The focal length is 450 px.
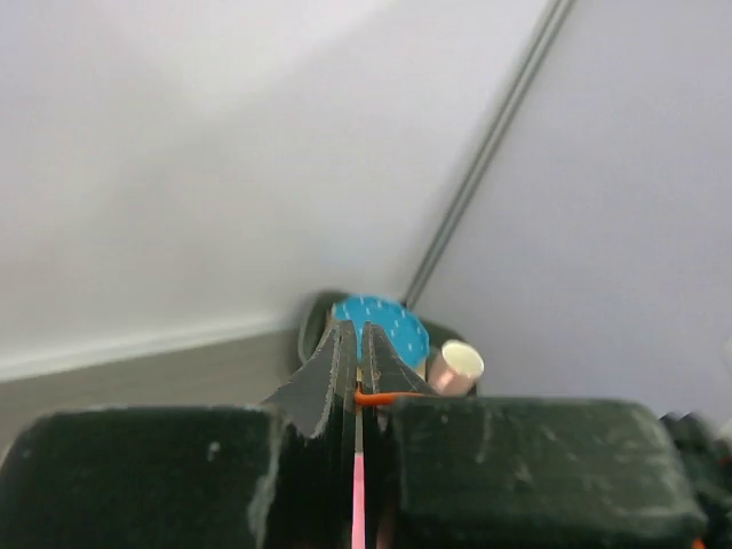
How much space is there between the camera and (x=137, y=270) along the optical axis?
666mm

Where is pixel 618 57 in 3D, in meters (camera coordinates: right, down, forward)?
(0.410, -0.358, 0.724)

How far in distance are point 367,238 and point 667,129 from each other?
1.756ft

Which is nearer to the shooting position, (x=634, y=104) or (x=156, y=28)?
(x=156, y=28)

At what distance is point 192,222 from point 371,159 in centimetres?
31.7

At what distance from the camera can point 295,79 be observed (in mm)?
615

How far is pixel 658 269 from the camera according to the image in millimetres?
706

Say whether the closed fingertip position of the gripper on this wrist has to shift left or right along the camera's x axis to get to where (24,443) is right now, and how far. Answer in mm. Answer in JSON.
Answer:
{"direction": "left", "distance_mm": 22}

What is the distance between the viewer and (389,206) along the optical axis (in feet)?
2.910

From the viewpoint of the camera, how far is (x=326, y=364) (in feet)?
0.334

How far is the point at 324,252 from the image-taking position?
2.849 feet

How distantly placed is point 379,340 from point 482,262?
0.878m

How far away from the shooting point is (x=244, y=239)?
742 millimetres

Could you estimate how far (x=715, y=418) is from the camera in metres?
0.665

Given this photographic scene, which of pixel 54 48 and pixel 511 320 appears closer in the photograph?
pixel 54 48

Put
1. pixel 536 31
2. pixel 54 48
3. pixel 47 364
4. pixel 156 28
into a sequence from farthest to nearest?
pixel 536 31, pixel 47 364, pixel 156 28, pixel 54 48

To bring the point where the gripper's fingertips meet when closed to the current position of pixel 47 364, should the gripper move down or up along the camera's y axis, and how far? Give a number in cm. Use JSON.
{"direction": "down", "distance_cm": 11.0}

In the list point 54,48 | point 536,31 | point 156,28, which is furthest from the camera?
point 536,31

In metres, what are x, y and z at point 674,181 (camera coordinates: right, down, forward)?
(0.470, -0.147, 0.680)

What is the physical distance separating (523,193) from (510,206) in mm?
36

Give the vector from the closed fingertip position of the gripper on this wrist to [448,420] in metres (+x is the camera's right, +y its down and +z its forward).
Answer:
(0.009, -0.007, -0.116)

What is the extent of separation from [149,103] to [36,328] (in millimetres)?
366

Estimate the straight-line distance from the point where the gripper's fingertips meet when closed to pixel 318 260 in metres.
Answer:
0.733

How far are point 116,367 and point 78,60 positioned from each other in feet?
1.432

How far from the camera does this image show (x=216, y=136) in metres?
0.605

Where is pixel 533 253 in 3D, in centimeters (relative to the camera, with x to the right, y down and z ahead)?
(32.3, -4.6, 86.8)

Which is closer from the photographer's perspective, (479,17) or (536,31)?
(479,17)
